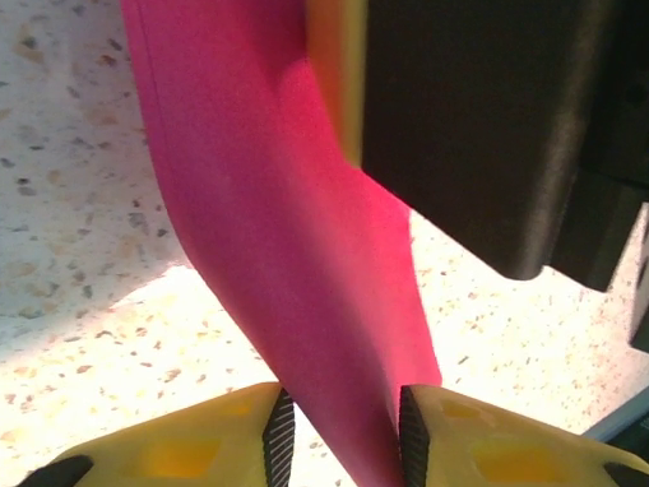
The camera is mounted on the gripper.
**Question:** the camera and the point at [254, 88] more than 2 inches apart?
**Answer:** Yes.

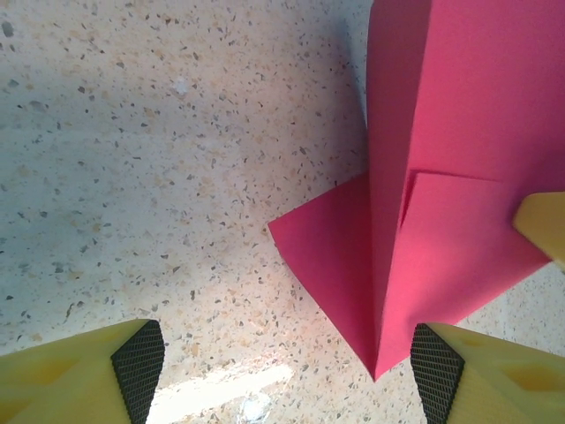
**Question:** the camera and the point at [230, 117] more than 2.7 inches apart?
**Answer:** Yes.

